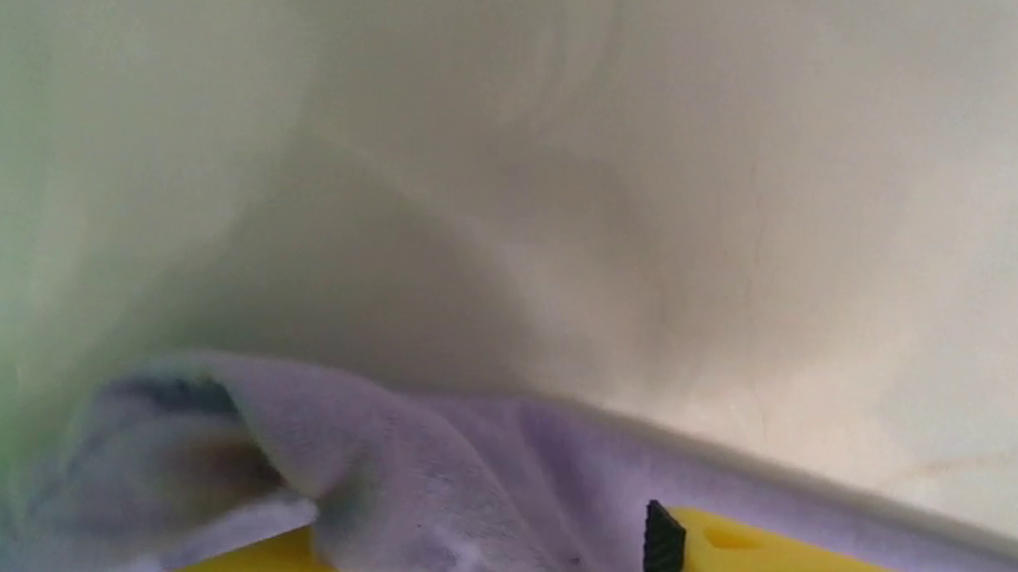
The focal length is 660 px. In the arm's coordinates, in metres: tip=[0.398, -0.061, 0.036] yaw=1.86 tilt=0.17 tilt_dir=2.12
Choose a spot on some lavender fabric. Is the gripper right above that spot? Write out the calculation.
Lavender fabric: at (472, 507)
Going straight down, the gripper lands at: (520, 541)
Gap right in the picture ≈ -0.007 m
Gap up in the picture ≈ 0.011 m
Picture right, in the arm's axes = (cos(yaw), sin(yaw)) = (cos(1.86), sin(1.86)) = (-0.285, 0.958)
Picture up, in the arm's axes = (-sin(yaw), cos(yaw)) = (-0.958, -0.285)
Move = gap right × picture right + gap up × picture up = -0.007 × (-0.285, 0.958) + 0.011 × (-0.958, -0.285) = (-0.009, -0.010) m
Goal = tip + move = (0.398, -0.061) + (-0.009, -0.010) = (0.389, -0.071) m
Length of the move = √((-0.009)² + (-0.010)²) = 0.013 m
Lined up (within 0.02 m)? 0.013 < 0.02, so yes
